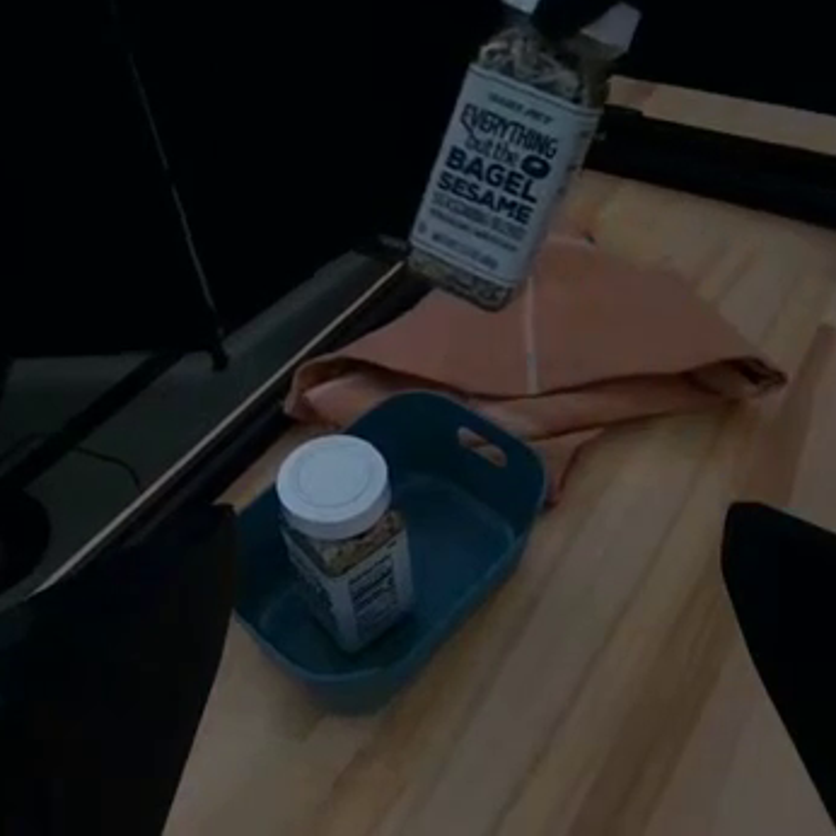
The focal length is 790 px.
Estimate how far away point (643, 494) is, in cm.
43.3
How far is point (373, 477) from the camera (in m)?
0.312
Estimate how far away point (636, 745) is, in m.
0.338
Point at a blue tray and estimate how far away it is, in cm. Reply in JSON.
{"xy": [467, 498], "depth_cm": 43.0}
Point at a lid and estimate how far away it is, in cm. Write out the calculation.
Position in the image: (332, 477)
Endpoints: (276, 488), (387, 488)
Size in the image = 387 - 276 = 111 px
True size ≈ 4.4 cm
Depth = focal length * true size / size in the image = 790 * 4.4 / 111 = 31.3 cm
